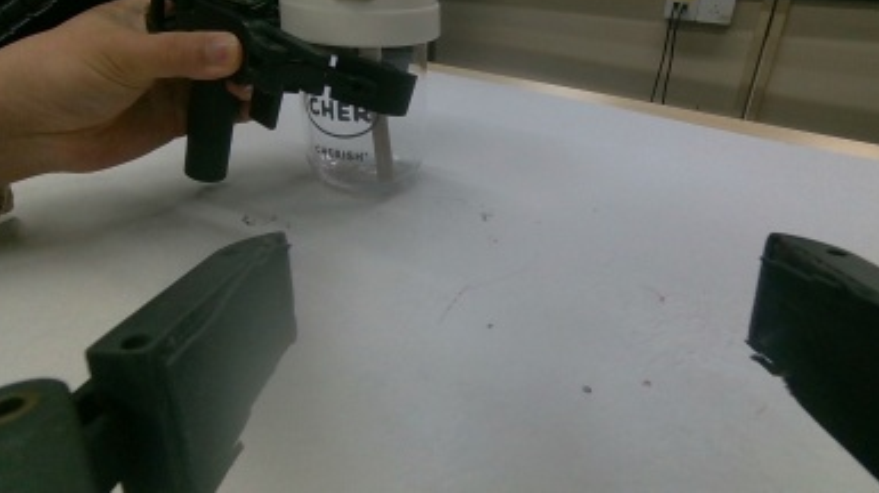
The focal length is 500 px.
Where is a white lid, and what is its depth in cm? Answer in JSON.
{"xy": [348, 7], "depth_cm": 22.8}
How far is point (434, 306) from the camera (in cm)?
21.0
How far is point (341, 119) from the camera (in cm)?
26.3
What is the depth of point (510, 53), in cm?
165.4
